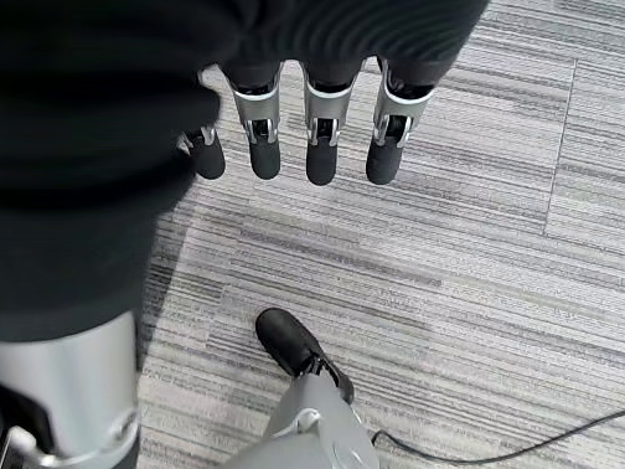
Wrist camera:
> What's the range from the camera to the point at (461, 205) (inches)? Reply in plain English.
The point at (461, 205) appears at a camera distance of 23.6 in.
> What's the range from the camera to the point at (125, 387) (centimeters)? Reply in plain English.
The estimated depth of the point at (125, 387) from the camera is 8.9 cm.
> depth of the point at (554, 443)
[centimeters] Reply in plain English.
The camera is separated from the point at (554, 443) by 52.6 cm.
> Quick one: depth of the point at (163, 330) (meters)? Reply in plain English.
From the lens, the point at (163, 330) is about 0.563 m away.
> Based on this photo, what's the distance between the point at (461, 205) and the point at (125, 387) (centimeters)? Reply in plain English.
The real-world distance between the point at (461, 205) and the point at (125, 387) is approximately 58.1 cm.
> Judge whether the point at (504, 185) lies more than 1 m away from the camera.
No.
